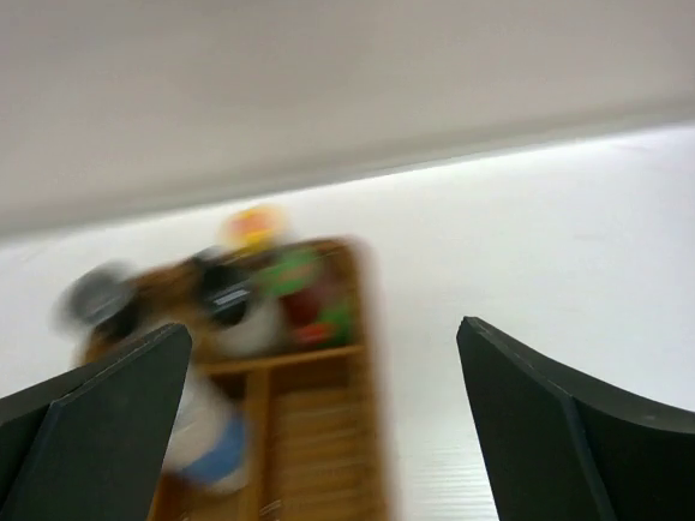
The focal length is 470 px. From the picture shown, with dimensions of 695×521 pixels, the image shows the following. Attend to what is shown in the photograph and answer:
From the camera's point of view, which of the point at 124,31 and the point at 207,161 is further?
the point at 207,161

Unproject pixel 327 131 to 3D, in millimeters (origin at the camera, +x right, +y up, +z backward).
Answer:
(-26, 162, -596)

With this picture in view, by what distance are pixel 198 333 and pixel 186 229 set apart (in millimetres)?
199

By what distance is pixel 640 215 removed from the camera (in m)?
0.48

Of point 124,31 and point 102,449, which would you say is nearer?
point 102,449

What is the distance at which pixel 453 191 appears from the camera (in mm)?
554

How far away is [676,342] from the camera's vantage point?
40.1 centimetres

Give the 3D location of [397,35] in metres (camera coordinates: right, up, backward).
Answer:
(0.052, 0.232, -0.489)

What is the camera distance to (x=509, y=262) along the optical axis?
0.48m

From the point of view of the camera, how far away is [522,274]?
0.47m

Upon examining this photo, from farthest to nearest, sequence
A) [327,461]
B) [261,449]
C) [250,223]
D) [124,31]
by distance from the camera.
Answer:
[124,31], [327,461], [261,449], [250,223]

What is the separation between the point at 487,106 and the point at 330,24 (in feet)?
0.68

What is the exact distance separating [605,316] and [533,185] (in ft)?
0.57

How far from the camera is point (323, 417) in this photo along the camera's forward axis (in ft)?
1.36

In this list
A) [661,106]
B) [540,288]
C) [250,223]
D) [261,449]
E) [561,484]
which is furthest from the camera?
[661,106]

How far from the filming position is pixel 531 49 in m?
0.50

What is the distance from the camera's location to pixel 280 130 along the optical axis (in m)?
0.60

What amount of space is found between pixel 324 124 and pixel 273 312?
0.28 metres

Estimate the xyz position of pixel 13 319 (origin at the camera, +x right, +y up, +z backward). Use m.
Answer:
(-0.424, -0.075, -0.583)

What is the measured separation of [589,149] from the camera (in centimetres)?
55.0

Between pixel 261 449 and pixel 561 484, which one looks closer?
pixel 561 484

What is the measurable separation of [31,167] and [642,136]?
0.80 m

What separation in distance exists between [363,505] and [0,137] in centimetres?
64.0
